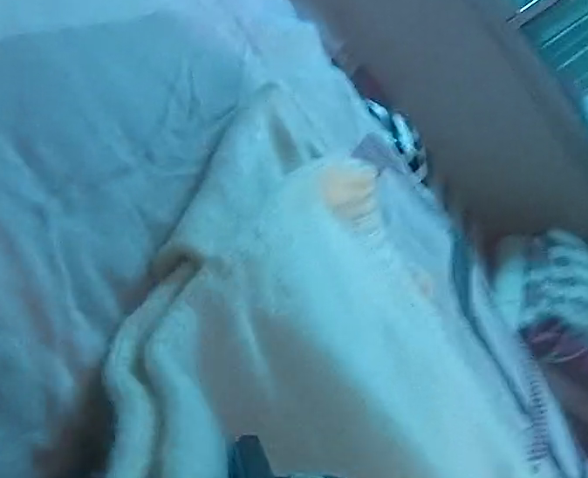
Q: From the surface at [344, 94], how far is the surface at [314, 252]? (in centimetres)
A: Around 25.5 cm
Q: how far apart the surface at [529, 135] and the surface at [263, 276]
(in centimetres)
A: Around 190.2 cm
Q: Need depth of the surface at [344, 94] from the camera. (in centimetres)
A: Around 46.7 cm
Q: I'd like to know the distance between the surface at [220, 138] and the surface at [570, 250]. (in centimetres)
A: Around 169.4 cm
